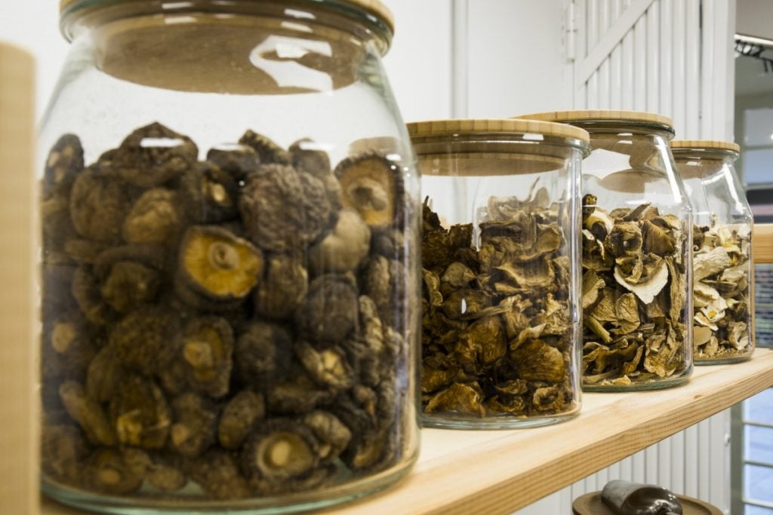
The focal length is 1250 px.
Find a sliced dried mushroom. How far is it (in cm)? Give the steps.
Location: (217, 268)
Edge pixels: (180, 262), (260, 274)
Span in the image = √((260 - 180)² + (274 - 262)²) = 81 px
Actual span ≈ 3.6 cm
Depth = focal length × actual span / span in the image = 1250 × 3.6 / 81 = 55.6 cm
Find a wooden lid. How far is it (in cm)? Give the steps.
Location: (495, 127)
Edge pixels: (408, 126), (586, 132)
Span in the image = √((586 - 408)² + (132 - 126)²) = 178 px
Actual span ≈ 10.9 cm
Depth = focal length × actual span / span in the image = 1250 × 10.9 / 178 = 76.5 cm
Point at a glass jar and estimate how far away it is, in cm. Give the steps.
Location: (498, 272)
Edge pixels: (498, 120), (501, 427)
Span in the image = √((501 - 498)² + (427 - 120)²) = 307 px
Actual span ≈ 18.8 cm
Depth = focal length × actual span / span in the image = 1250 × 18.8 / 307 = 76.5 cm
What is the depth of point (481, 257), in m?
0.757
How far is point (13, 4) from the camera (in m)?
0.888
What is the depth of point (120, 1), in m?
0.602
